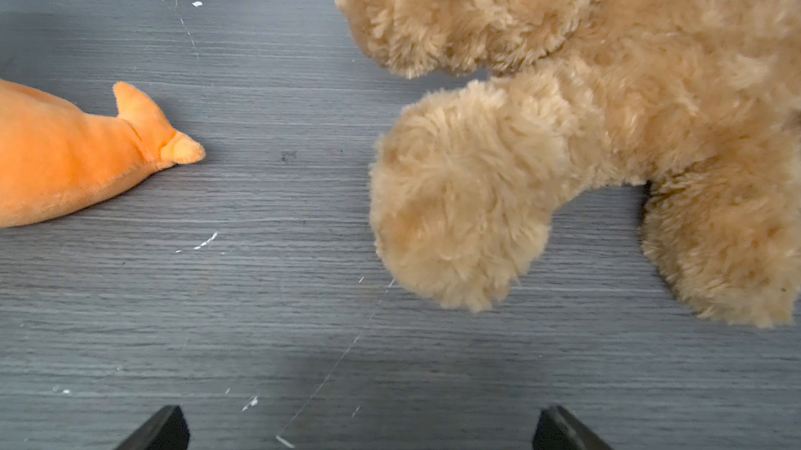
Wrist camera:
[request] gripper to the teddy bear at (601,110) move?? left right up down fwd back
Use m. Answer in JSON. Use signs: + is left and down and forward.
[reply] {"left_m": -0.084, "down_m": -0.060, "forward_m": 0.074}
